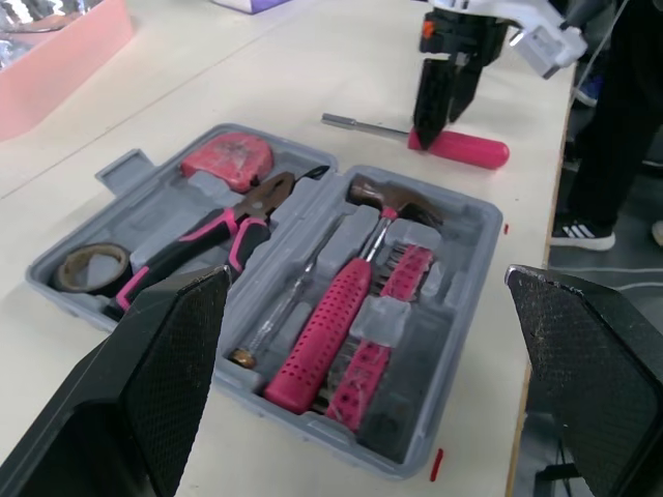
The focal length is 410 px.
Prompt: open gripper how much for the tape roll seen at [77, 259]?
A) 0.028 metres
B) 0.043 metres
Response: B)

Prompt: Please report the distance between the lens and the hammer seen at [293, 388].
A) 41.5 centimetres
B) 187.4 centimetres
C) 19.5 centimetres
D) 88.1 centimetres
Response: C)

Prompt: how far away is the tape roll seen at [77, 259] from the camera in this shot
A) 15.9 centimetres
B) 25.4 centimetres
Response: B)

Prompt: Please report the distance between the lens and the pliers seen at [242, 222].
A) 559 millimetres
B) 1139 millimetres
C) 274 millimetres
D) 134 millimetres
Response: C)

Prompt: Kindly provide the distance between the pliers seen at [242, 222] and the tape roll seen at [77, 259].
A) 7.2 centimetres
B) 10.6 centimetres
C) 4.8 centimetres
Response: B)

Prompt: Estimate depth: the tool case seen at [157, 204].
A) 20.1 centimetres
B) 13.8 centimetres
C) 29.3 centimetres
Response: C)

